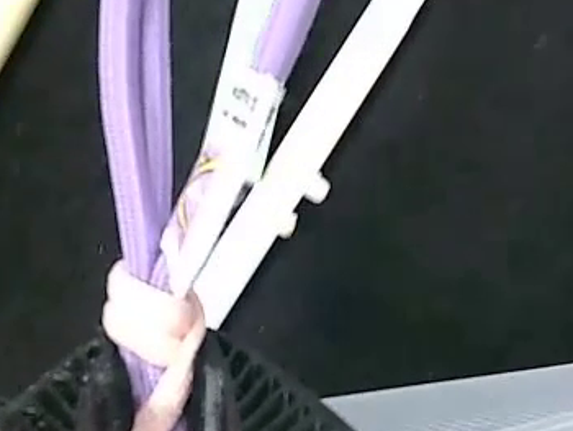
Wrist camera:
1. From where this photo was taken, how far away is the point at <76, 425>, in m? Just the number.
0.105
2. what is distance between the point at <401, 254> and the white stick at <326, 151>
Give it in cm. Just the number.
3.6
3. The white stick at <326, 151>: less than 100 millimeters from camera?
no
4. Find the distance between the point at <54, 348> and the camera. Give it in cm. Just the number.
19.0
